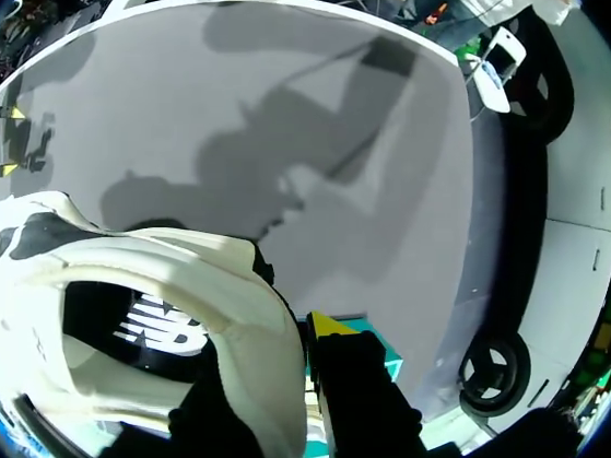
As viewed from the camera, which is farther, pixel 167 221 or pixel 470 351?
pixel 470 351

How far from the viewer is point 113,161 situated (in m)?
0.279

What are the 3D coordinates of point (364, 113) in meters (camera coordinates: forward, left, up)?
(0.365, -0.105, 0.205)

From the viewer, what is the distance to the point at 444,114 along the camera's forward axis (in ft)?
1.329

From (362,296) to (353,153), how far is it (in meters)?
0.259

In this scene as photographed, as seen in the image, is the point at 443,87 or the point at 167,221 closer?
the point at 167,221

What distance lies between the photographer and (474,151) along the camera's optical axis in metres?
1.398

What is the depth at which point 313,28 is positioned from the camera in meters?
0.320

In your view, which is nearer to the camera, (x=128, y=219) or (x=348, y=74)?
(x=128, y=219)

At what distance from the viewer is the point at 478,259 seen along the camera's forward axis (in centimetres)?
154.8

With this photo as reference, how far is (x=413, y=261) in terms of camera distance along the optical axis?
0.429m

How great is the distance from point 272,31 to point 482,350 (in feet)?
9.109

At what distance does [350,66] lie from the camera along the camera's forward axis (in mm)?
347

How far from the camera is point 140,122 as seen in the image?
0.283 metres

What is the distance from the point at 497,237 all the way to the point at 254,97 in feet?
7.457

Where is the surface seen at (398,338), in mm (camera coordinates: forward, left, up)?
(455, -211, -248)

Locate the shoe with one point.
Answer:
(130, 292)

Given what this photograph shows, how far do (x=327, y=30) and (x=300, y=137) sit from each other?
249 mm
